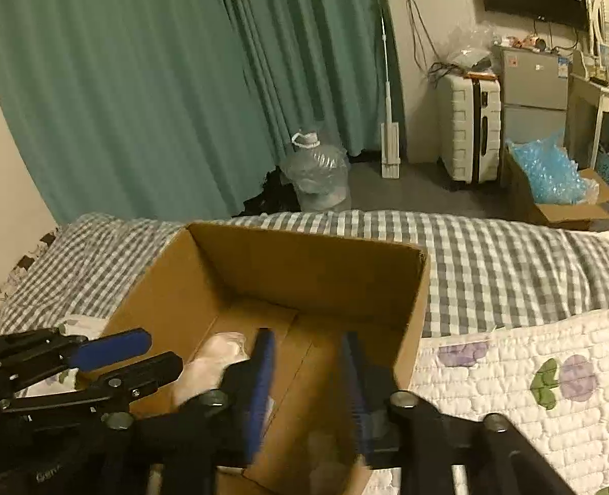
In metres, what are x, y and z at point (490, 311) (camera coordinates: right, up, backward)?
(0.177, -0.060, -0.258)

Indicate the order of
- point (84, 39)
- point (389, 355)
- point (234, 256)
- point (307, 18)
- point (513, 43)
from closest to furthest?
point (389, 355)
point (234, 256)
point (84, 39)
point (513, 43)
point (307, 18)

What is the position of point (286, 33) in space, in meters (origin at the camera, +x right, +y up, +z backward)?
(-0.115, 1.332, -1.628)

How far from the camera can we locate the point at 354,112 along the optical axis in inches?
74.43

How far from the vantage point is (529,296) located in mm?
254

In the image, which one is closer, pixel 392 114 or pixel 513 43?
pixel 513 43

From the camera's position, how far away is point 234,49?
1587 millimetres

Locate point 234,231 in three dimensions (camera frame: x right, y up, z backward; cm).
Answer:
(-5.9, 1.3, -26.3)

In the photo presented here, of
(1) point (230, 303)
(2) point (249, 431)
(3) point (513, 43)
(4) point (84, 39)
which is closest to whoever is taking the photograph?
(2) point (249, 431)

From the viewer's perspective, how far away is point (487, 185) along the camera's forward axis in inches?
60.86

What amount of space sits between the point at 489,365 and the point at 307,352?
165mm

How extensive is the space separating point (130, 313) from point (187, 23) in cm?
154.4

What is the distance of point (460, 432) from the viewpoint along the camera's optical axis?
0.222ft

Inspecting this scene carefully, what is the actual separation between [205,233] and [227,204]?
1393 mm

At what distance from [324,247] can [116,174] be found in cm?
101.6

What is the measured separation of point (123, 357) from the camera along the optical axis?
0.171m

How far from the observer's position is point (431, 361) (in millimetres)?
242

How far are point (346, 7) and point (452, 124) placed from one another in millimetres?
960

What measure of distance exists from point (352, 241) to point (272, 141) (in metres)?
2.026

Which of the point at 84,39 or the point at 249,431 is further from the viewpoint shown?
the point at 84,39

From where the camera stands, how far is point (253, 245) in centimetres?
26.4

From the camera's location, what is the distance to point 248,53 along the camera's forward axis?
1.694m

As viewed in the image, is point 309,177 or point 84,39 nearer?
point 84,39
